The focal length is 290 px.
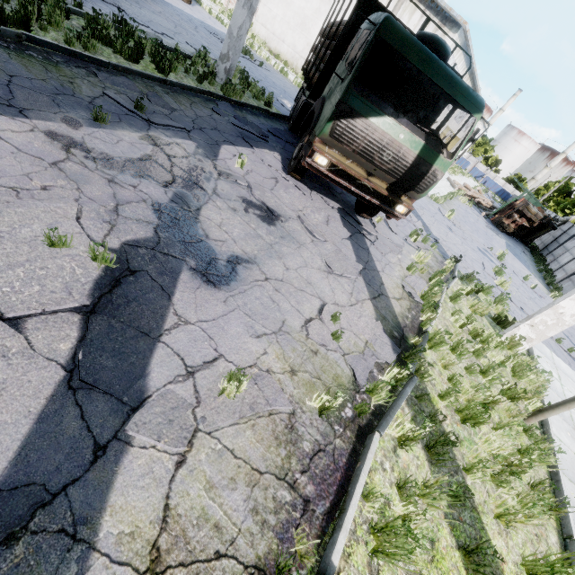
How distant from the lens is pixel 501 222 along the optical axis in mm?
25016

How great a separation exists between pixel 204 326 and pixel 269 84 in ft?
55.1

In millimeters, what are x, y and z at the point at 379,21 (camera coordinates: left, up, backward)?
(-1669, 4828, -5211)

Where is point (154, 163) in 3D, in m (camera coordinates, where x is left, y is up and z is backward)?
(2.31, 2.14, -4.97)

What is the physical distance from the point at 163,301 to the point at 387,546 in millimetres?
3222

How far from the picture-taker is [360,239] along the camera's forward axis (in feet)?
24.6

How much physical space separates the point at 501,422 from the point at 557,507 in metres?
1.24

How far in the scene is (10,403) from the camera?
204 centimetres

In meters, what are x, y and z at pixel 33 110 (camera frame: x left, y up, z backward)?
(3.79, 2.65, -4.30)

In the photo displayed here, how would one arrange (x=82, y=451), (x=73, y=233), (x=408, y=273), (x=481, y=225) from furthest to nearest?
(x=481, y=225), (x=408, y=273), (x=73, y=233), (x=82, y=451)

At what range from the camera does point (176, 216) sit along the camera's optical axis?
4355mm

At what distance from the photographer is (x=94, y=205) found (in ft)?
12.1

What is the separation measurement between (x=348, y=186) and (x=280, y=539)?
6127mm

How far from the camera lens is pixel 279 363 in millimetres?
3510

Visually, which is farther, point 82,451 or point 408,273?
point 408,273

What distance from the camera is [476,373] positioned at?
5562mm

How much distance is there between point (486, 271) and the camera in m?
12.2

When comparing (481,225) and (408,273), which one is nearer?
(408,273)

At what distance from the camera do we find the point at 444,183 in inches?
1112

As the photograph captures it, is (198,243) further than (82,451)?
Yes

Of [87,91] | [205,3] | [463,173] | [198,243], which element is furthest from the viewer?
[463,173]

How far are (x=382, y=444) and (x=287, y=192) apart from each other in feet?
18.5

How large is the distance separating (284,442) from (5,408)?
88.2 inches
